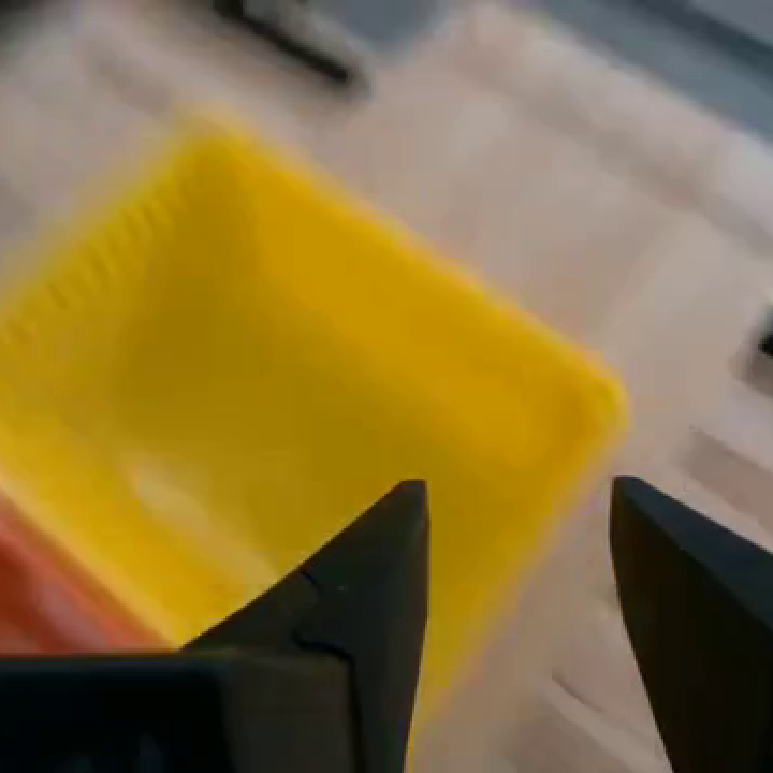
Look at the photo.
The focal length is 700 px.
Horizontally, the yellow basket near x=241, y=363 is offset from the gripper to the left.
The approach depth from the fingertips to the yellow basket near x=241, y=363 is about 14.1cm.
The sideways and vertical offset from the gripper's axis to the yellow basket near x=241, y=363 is 9.2cm left and 2.3cm down.
